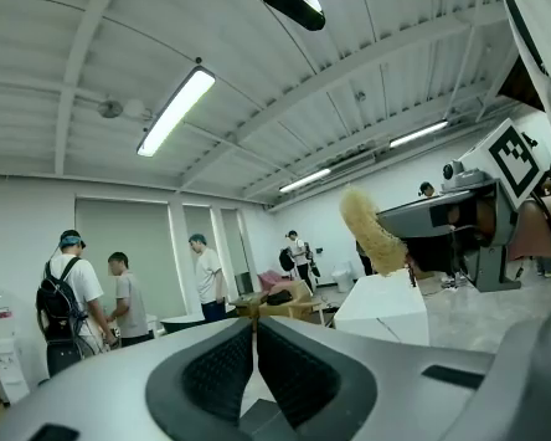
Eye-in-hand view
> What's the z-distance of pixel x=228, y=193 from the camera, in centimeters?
417.5 cm.
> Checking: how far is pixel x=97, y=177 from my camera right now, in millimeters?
1855 mm.
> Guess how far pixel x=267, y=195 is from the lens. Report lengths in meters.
4.946 m.
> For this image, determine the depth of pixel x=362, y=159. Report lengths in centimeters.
399.7 cm.
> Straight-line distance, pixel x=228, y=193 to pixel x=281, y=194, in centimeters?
152.7 cm.
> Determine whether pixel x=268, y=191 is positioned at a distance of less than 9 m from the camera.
Yes.
